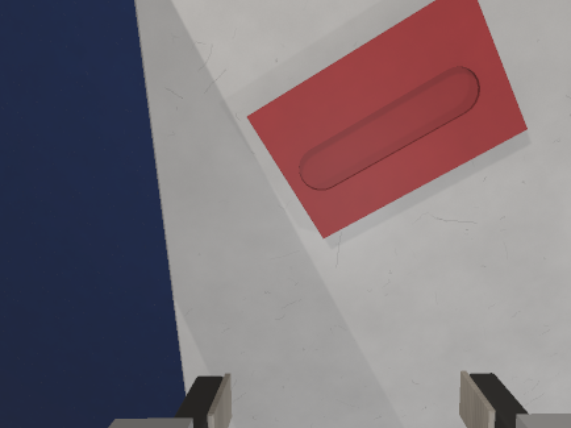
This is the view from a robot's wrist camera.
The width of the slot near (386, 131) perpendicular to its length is 3.4 cm.
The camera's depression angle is 69°.
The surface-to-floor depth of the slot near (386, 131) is 0.4 cm.
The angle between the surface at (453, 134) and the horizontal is 0°.
